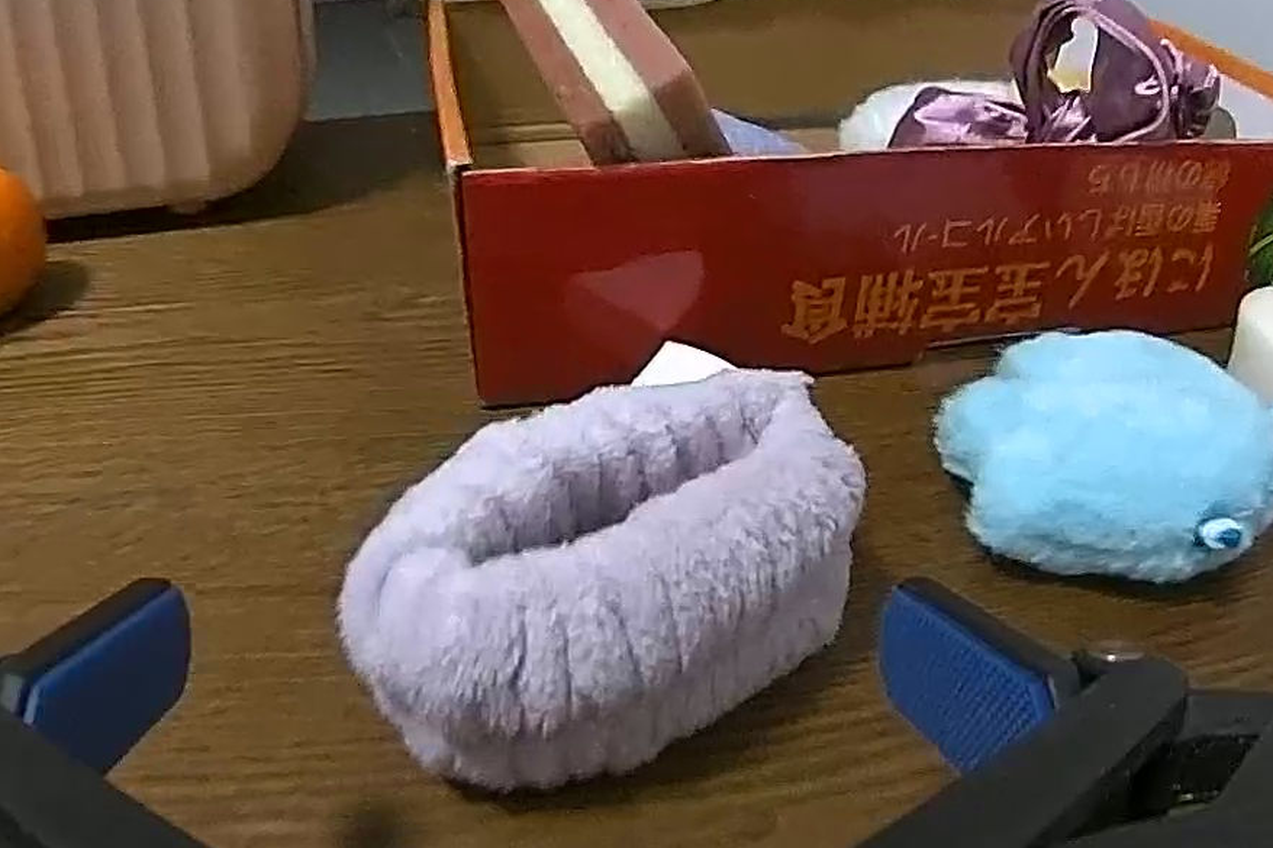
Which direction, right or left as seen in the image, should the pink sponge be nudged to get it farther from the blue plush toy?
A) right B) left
B
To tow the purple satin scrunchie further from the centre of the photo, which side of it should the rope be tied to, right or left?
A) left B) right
B
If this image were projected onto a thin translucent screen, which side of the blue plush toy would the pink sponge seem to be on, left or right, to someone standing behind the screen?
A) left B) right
B
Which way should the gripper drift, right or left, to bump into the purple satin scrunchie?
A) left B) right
B
